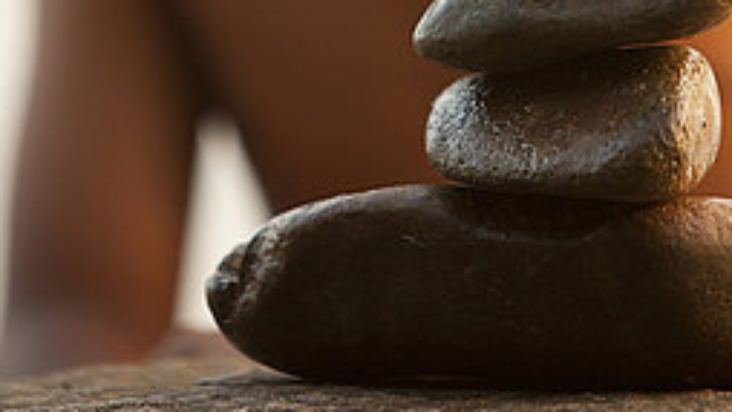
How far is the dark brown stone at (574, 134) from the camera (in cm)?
173.7
